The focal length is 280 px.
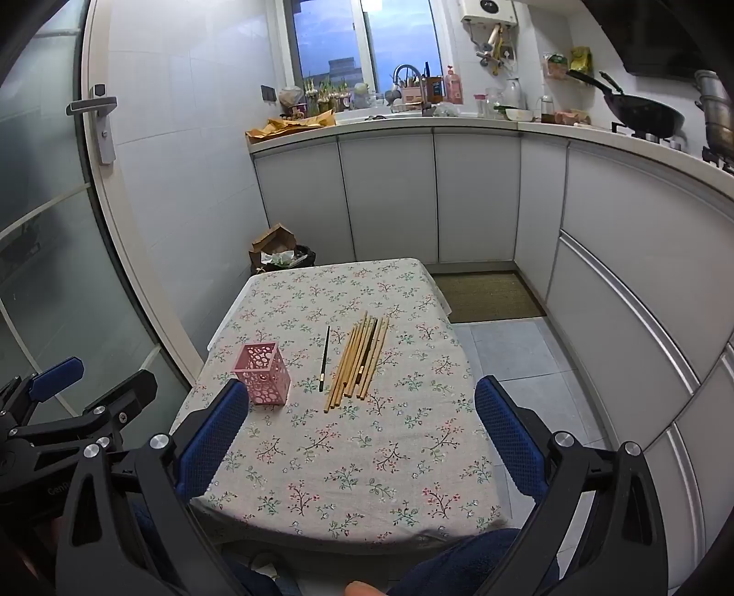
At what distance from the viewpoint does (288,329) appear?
69.4cm

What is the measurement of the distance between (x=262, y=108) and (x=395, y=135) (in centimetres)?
73.8

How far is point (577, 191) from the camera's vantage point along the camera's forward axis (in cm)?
64.1

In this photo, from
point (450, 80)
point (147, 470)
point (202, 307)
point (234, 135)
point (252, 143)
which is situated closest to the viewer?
point (147, 470)

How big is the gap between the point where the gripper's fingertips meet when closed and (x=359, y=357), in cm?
46.2

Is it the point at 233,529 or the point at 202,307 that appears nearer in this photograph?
the point at 233,529

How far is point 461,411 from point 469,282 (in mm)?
1002

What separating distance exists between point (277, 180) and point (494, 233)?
1047 mm

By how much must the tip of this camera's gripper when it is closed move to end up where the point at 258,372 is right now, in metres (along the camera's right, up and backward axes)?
(-0.177, -0.083, -0.324)

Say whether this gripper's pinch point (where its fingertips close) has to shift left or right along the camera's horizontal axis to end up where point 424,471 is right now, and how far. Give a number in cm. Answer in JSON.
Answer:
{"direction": "right", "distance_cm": 9.1}

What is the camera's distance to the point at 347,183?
1161mm

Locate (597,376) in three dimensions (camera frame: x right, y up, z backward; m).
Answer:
(0.705, -0.219, -0.602)

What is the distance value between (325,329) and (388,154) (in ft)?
2.683

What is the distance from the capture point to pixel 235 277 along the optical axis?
1019mm

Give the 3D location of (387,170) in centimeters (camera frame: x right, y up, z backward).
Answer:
(10.9, 56.6, -111.2)

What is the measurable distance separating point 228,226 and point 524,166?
1.255 metres

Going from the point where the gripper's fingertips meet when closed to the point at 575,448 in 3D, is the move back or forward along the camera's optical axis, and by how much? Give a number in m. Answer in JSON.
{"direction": "back", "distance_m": 0.070}

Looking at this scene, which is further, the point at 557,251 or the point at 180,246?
the point at 557,251

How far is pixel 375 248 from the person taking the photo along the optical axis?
1.328 metres

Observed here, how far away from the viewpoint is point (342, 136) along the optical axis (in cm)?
103.9

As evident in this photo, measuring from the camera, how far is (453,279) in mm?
1361

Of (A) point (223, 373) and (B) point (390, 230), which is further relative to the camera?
(B) point (390, 230)

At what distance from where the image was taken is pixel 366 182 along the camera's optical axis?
1.152 metres

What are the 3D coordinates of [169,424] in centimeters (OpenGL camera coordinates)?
(-42.6, -26.8, -47.7)

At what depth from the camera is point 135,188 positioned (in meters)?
0.504

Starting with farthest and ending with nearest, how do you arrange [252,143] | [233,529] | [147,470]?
[252,143] → [233,529] → [147,470]

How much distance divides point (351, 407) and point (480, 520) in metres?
0.295
